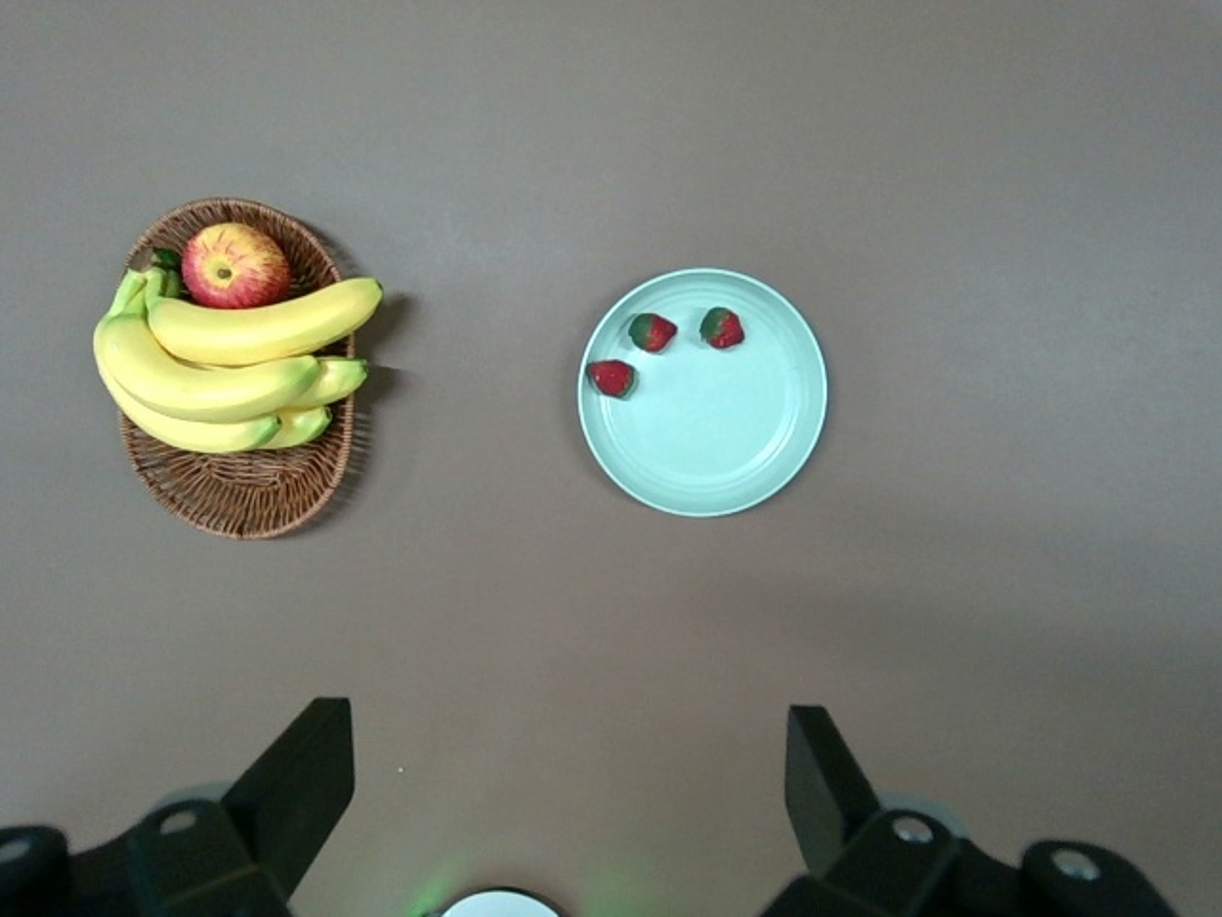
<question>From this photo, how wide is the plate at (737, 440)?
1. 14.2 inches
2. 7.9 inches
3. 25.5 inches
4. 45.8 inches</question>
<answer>2</answer>
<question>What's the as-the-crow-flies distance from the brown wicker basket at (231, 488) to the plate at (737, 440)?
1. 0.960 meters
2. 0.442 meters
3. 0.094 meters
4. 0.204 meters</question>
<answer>2</answer>
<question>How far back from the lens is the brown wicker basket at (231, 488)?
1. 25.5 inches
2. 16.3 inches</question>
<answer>1</answer>
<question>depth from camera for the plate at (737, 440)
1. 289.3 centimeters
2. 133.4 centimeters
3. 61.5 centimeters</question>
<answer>3</answer>
